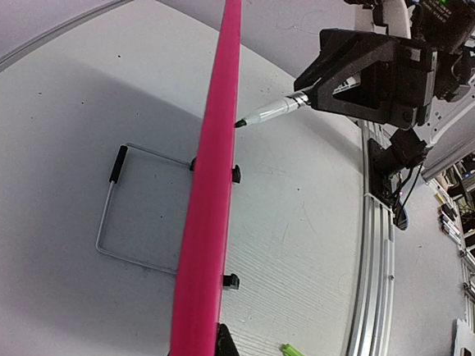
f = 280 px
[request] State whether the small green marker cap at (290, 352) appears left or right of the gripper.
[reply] right
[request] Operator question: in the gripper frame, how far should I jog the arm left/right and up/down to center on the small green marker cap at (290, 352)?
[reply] right 4.2 in and down 9.0 in
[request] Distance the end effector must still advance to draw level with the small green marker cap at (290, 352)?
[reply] 5.0 in
